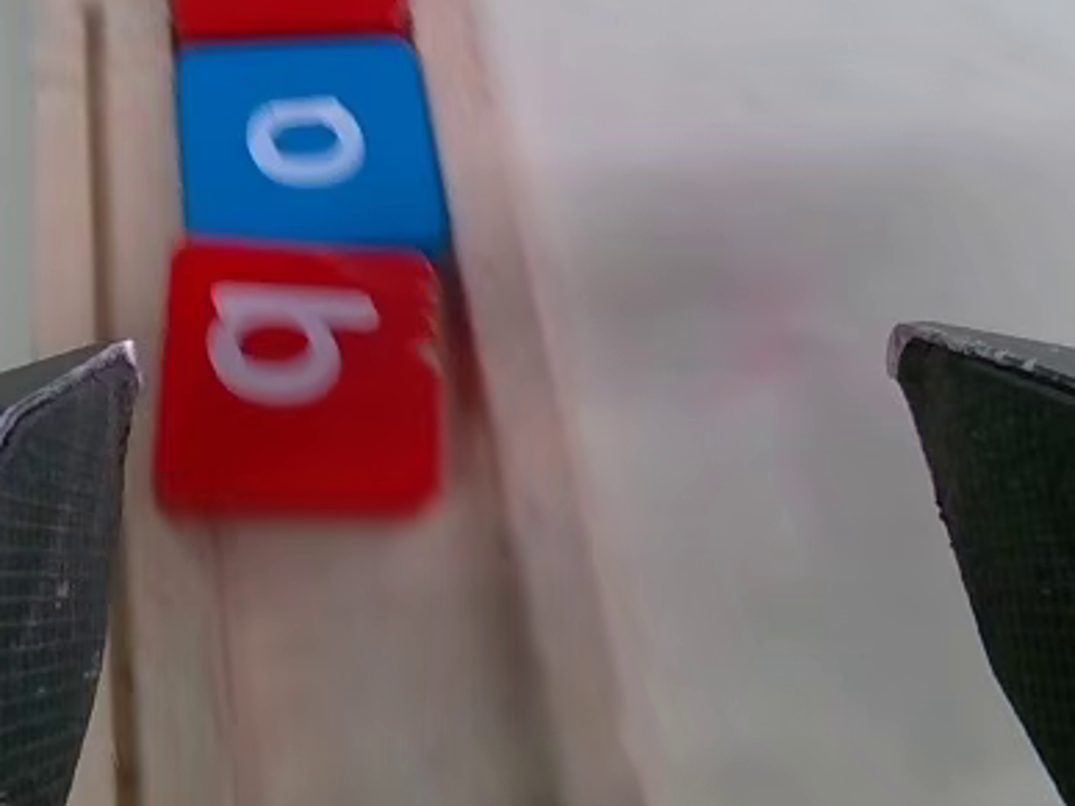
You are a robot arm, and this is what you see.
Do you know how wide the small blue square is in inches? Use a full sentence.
The small blue square measures 1.2 inches across.

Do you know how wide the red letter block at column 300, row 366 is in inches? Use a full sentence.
The red letter block at column 300, row 366 measures 1.2 inches across.

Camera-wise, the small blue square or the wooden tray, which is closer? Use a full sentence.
The small blue square and the wooden tray differ in depth, and the closer of them is the wooden tray.

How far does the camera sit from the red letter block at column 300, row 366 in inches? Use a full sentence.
As far as I can tell, the red letter block at column 300, row 366 is 4.8 inches from the camera.

